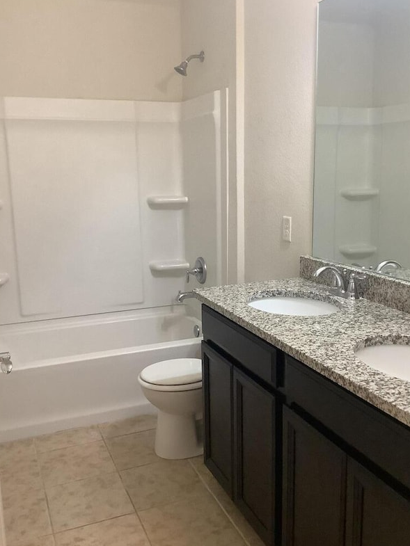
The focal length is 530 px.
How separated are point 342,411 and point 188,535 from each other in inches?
40.8

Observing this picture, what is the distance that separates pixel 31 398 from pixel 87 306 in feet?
2.84

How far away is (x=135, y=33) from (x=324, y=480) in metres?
2.95

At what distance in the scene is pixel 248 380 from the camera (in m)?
1.81

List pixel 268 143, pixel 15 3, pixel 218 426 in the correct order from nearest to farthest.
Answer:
pixel 218 426 < pixel 268 143 < pixel 15 3

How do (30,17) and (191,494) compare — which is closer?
(191,494)

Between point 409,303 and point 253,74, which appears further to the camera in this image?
point 253,74

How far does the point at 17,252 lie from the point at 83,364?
928 mm

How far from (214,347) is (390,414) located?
102 centimetres

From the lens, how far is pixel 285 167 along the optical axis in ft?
7.98

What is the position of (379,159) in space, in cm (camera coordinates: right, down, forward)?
(64, -41, 194)

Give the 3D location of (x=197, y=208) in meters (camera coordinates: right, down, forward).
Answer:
(-0.05, -0.41, 3.38)

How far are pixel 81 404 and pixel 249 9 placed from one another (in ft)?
7.22

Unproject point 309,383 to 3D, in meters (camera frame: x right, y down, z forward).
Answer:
(0.29, 0.31, 1.47)

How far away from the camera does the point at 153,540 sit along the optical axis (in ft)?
6.60

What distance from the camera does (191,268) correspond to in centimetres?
360

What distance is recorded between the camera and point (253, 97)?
8.60 ft

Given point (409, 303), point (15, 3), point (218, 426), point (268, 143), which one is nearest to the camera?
point (409, 303)

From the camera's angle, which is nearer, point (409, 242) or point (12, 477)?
point (409, 242)

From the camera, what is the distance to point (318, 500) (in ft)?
4.86

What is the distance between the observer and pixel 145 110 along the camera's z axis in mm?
3454

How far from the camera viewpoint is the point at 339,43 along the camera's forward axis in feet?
6.75

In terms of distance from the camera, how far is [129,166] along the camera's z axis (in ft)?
11.5
